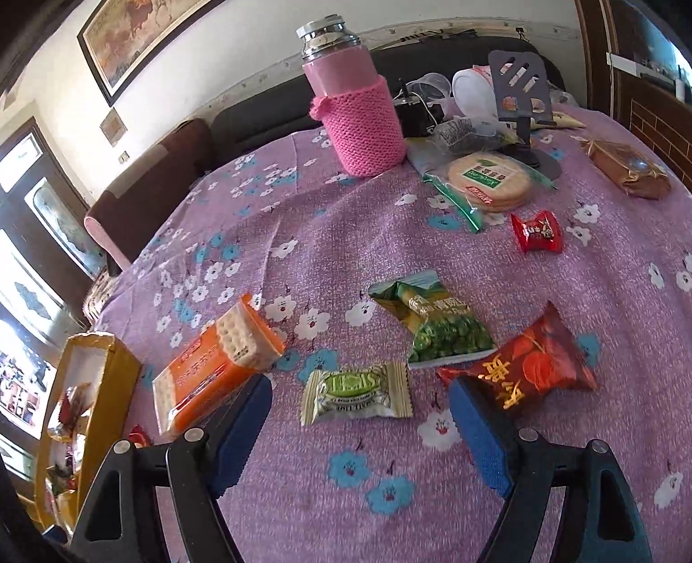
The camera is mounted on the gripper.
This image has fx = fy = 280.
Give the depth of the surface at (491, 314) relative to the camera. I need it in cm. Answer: Approximately 14.3 cm
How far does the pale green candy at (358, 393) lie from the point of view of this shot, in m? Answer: Approximately 0.127 m
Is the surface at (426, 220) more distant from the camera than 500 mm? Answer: No
